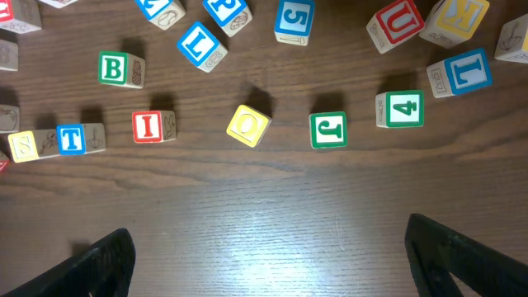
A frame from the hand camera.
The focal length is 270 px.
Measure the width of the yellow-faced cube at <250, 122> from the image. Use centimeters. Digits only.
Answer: 3.1
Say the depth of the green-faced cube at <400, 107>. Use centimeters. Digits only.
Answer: 22.1
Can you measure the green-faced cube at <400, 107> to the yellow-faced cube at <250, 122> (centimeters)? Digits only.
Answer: 12.7
